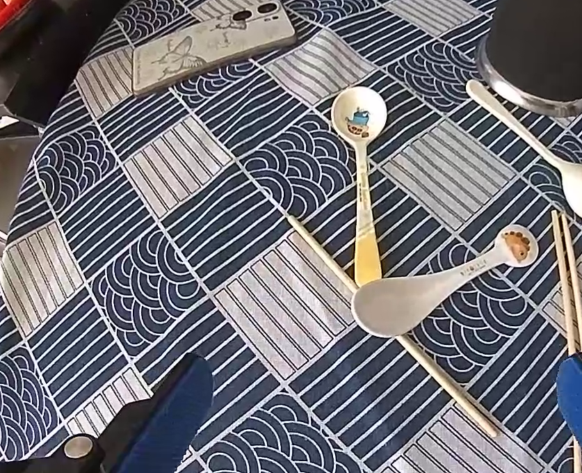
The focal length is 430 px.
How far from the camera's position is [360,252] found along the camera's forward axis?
0.875 ft

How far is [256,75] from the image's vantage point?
0.36 m

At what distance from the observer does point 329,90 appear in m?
0.34

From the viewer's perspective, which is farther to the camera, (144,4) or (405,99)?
(144,4)

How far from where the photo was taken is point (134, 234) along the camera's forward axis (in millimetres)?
311

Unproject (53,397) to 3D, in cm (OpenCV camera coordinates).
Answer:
(-18.1, 11.4, 26.5)

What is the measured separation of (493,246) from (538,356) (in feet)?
0.26

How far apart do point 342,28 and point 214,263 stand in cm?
24.8

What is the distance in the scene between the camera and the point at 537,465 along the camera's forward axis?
0.20 metres

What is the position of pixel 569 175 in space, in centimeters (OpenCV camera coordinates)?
(20.1, -4.6, 26.3)

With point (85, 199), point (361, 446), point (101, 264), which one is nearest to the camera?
point (361, 446)

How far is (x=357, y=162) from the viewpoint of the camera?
0.29 meters

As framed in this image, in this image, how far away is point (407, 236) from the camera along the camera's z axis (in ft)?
0.91

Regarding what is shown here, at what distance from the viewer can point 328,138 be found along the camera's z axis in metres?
0.32

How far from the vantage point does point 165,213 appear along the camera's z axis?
31.4cm

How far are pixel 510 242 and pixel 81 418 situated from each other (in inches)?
12.58

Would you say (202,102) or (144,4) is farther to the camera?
(144,4)

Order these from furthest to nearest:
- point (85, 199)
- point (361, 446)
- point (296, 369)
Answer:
1. point (85, 199)
2. point (296, 369)
3. point (361, 446)

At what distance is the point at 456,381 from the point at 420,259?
8.2 cm

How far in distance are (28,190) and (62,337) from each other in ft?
0.46

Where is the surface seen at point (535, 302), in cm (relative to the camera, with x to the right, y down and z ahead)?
(15.6, 4.3, 24.2)

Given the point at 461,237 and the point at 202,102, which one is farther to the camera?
the point at 202,102

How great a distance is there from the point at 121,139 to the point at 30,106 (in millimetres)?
124
